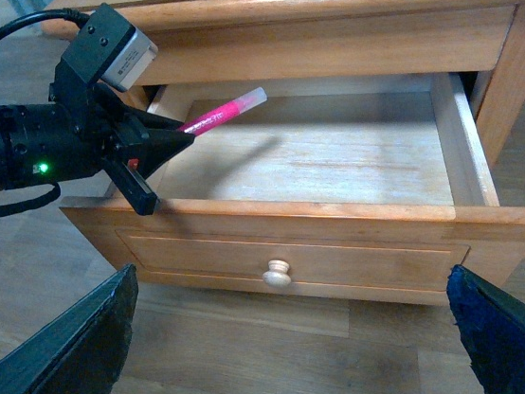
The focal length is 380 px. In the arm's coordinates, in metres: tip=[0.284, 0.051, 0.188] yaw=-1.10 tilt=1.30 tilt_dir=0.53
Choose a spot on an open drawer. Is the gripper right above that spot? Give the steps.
Open drawer: at (329, 158)
Going straight down, the gripper lands: below the picture
Gap right in the picture ~ 0.040 m
Gap up in the picture ~ 0.281 m
Picture right, in the arm's axes = (cos(yaw), sin(yaw)) = (cos(-1.10), sin(-1.10)) = (0.454, -0.891)
Picture up, in the arm's axes = (-sin(yaw), cos(yaw)) = (0.891, 0.454)
Move = gap right * picture right + gap up * picture up = 0.040 * (0.454, -0.891) + 0.281 * (0.891, 0.454) = (0.269, 0.092) m
New position = tip + move = (0.284, 0.051) + (0.269, 0.092) = (0.553, 0.143) m
Distance to move = sqrt(0.269**2 + 0.092**2) = 0.284 m
Lined up (within 0.02 m)? 0.284 >= 0.02, so no
